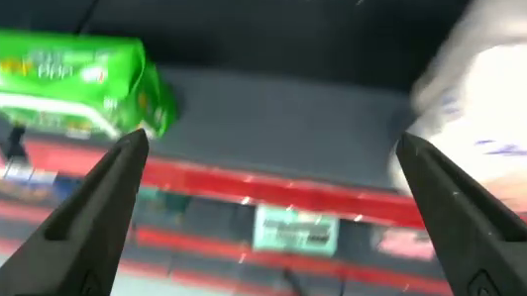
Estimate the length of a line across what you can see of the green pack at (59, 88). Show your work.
Real span ~ 10.2 cm
Opposite edges: (56, 132), (63, 33)
Apparent span = sqrt((63 - 56)**2 + (132 - 33)**2) = 99 px
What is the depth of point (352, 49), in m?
0.43
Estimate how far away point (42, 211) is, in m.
0.72
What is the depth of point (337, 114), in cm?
38.6
